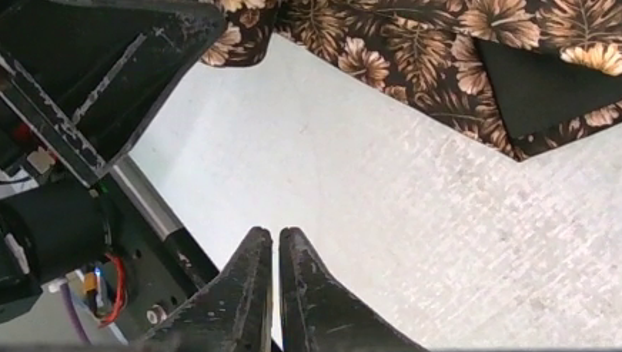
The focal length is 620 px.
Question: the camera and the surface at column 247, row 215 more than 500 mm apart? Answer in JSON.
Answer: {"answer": false}

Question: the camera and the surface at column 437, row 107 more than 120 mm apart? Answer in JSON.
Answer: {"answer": true}

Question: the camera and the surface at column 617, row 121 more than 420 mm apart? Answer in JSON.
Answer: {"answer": false}

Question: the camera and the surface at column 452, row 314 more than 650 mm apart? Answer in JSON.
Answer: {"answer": false}

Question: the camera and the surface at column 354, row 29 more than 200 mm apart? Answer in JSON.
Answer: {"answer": true}

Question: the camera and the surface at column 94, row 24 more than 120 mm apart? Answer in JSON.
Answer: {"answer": true}

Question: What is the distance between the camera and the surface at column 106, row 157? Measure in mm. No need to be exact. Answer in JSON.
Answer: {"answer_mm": 214}

